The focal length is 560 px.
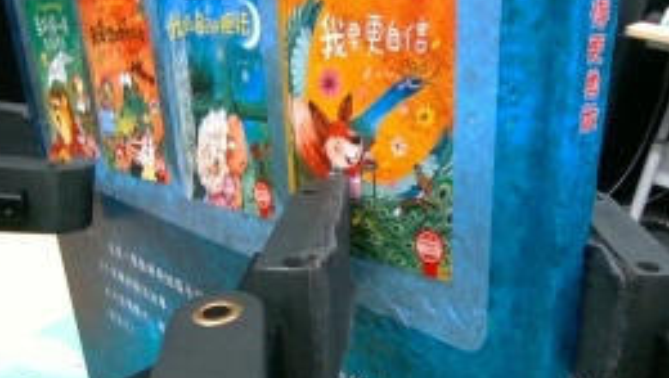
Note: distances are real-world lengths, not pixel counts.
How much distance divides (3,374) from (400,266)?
1.148 ft

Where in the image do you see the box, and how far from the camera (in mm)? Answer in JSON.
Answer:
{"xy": [397, 91], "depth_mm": 90}

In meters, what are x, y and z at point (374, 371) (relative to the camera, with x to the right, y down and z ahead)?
(0.009, 0.039, 0.119)

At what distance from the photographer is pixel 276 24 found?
0.372 feet

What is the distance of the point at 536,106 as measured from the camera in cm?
8.7

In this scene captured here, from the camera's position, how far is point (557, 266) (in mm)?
78

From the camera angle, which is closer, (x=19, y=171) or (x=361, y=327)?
(x=361, y=327)

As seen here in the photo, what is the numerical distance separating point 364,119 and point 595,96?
39 millimetres

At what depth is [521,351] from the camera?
0.277 feet

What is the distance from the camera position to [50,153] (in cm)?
23.8

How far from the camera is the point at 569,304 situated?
8.3 cm

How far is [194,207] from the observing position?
17.7cm

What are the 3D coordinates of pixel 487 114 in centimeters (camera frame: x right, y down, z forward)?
(2.2, -1.1, 7.9)

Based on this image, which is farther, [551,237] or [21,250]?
[21,250]

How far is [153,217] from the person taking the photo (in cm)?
19.7

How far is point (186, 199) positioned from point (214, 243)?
1.8cm

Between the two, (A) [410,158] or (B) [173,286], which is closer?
(A) [410,158]

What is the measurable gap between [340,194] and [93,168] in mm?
128
